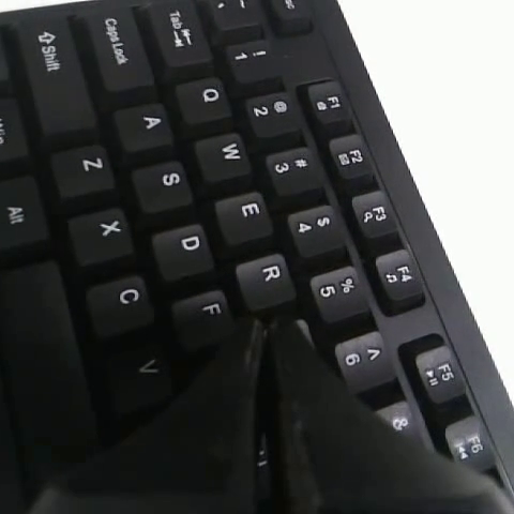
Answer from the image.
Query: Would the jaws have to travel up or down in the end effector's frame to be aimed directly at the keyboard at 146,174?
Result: up
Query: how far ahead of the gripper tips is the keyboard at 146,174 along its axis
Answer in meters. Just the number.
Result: 0.043
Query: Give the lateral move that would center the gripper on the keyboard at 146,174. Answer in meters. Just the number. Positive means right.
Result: -0.032
